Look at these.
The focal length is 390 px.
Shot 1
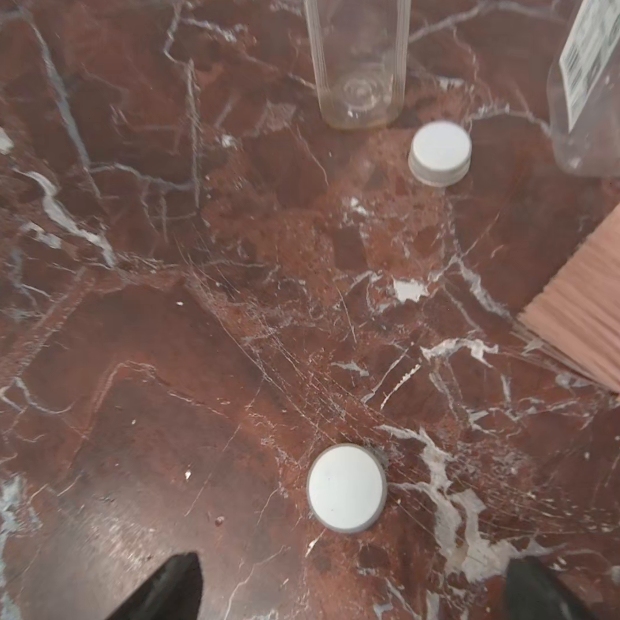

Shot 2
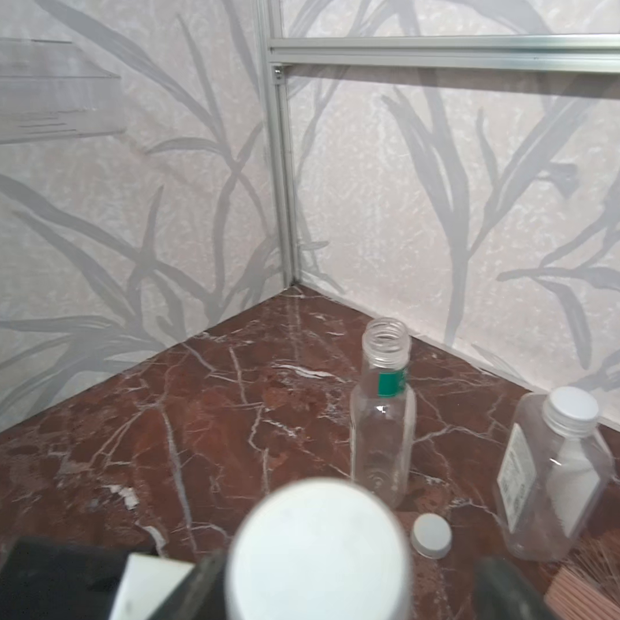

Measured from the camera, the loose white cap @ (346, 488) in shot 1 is 19 centimetres away.
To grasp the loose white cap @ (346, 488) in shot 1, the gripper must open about 4 centimetres.
